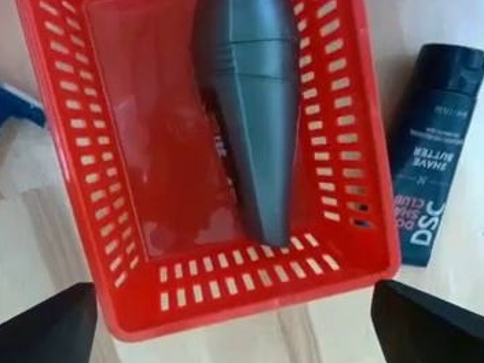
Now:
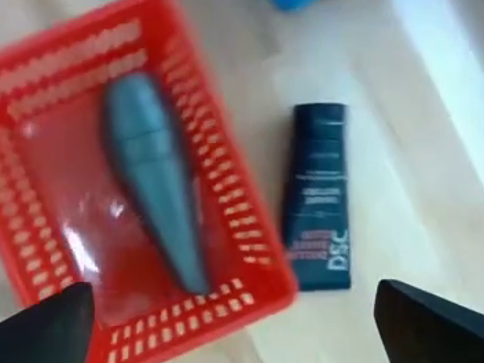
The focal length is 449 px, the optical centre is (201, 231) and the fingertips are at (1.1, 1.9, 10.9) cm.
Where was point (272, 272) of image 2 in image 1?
[368, 238]
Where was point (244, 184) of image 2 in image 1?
[361, 130]
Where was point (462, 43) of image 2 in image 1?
out of view
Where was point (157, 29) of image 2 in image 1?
out of view
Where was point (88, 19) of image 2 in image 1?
out of view
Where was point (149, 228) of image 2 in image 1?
[233, 156]
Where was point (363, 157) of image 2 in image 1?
[479, 123]
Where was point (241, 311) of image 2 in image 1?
[322, 276]
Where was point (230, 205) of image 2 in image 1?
[327, 150]
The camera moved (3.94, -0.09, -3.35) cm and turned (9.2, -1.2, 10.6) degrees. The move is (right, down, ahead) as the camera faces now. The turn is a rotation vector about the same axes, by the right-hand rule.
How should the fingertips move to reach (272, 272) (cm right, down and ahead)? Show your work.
In image 1: (368, 238)
Lens distortion: small
With the camera's turn undone = (368, 238) rotated by (-9.2, 1.2, -10.6) degrees = (386, 278)
Parallax in x = 386 − 272 = 114 px
Pixels from centre = 386 − 201 = 185 px
Depth = (focal length × move right − pixels from centre × move ahead) ÷ parallax = (449 × 3.94 − 185 × (-3.35)) ÷ 114 = (1769.06 − (-619.75)) ÷ 114 = 2388.81 ÷ 114 = 21.0 cm
Right of the camera = (x − centre x) × depth ÷ focal length = (272 − 201) × 21.0 ÷ 449 = 3.3 cm
Down from the camera = (y − centre y) × depth ÷ focal length = (272 − 231) × 21.0 ÷ 449 = 1.9 cm
Offset = (right, down, depth) − fingertips = (3.3, 1.9, 21.0) − (1.1, 1.9, 10.9) = (2.2, 0.0, 10.1) cm
Between the fingers? no
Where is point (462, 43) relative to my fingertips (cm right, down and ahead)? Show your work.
In image 1: out of view, so can't triangulate
Estimated depth ≈ 25.9 cm
Right of the camera ≈ 15.3 cm
Down from the camera ≈ -11.0 cm
Offset = (right, down, depth) − fingertips = (15.3, -11.0, 25.9) − (1.1, 1.9, 10.9) = (14.2, -12.9, 15.0) cm
Between the fingers? no
